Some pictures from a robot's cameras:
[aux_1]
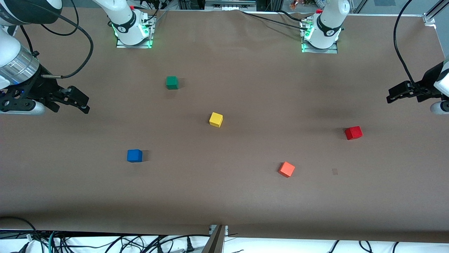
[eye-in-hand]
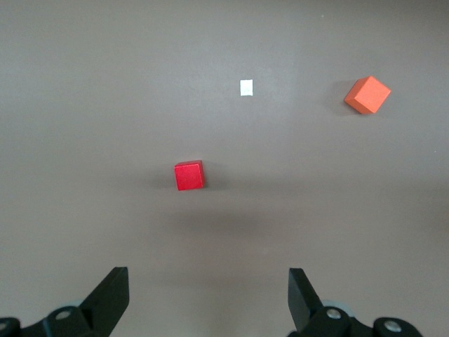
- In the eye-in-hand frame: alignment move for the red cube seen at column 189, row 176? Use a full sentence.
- Pointing the fingers straight at the red cube seen at column 189, row 176 calls for a shift of 62 mm left and 21 mm up.
